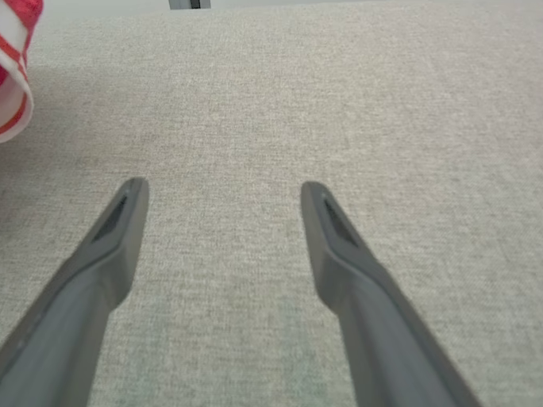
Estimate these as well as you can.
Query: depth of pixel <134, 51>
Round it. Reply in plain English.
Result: The camera sees pixel <134, 51> at a depth of 27 cm.
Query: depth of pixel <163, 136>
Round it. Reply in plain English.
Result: The camera sees pixel <163, 136> at a depth of 20 cm.
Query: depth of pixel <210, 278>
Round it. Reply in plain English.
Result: The camera sees pixel <210, 278> at a depth of 15 cm.
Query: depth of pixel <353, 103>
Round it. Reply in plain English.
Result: The camera sees pixel <353, 103> at a depth of 22 cm.
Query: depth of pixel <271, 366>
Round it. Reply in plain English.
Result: The camera sees pixel <271, 366> at a depth of 13 cm.
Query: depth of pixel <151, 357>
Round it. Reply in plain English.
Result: The camera sees pixel <151, 357> at a depth of 13 cm.
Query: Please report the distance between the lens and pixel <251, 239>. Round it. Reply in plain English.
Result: The scene depth at pixel <251, 239> is 16 cm.
